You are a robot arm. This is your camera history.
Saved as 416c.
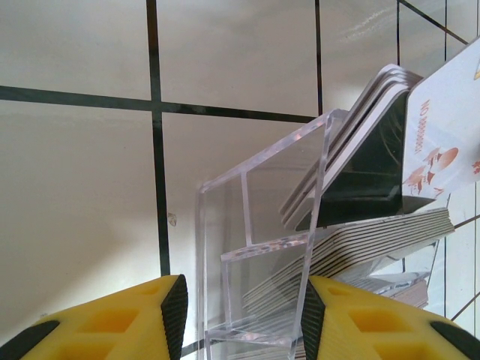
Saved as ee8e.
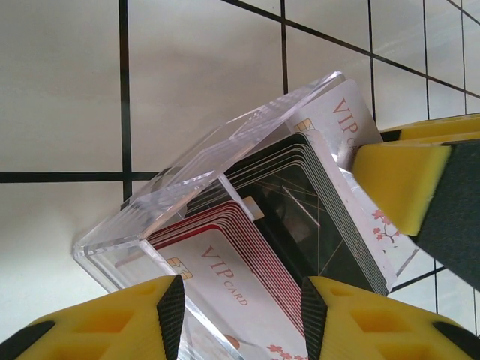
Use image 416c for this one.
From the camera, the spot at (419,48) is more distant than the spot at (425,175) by 151 mm.
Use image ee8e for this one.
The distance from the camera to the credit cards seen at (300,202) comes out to 108 mm.
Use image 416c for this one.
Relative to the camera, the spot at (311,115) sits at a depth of 169 mm.
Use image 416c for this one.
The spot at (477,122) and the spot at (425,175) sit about 22 mm from each other.
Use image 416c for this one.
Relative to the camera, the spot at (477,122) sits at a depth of 93 mm.
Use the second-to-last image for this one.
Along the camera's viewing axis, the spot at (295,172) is 157 mm out.
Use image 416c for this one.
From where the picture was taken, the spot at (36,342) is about 57 mm away.
